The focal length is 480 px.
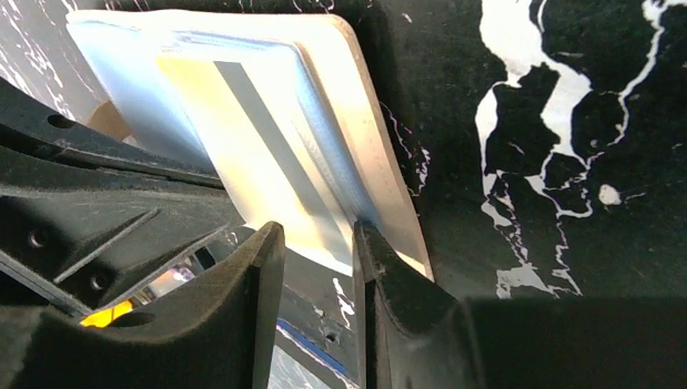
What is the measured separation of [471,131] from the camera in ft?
0.335

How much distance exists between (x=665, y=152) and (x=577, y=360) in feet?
0.202

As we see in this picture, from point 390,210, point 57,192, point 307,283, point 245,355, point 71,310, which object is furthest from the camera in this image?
point 307,283

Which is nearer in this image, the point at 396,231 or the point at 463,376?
the point at 463,376

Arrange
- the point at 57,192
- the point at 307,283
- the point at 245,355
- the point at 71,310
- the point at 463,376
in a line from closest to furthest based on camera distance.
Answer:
the point at 463,376 → the point at 245,355 → the point at 57,192 → the point at 71,310 → the point at 307,283

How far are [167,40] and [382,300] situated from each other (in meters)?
0.108

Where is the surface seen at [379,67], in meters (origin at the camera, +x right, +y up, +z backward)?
(0.008, 0.029, -0.108)

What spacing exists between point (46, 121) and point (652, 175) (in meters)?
0.193

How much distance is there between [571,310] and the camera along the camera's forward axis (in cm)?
3.4

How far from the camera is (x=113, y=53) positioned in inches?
6.94

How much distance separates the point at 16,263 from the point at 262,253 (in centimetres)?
10.9

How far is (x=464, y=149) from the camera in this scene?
0.350ft

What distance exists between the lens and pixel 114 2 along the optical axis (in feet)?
0.577

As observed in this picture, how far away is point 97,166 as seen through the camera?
0.582 feet

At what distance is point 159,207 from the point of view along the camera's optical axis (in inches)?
6.88

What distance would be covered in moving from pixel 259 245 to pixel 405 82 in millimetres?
53

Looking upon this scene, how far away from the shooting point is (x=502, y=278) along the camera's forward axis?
0.129 metres

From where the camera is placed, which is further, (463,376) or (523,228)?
(523,228)

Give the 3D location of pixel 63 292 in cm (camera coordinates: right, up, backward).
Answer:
(-10.4, -3.6, -17.8)

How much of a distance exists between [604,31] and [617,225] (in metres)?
0.040

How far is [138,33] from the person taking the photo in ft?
0.512

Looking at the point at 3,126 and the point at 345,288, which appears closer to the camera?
the point at 3,126

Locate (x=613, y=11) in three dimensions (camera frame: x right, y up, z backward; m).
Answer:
(0.039, 0.027, -0.069)
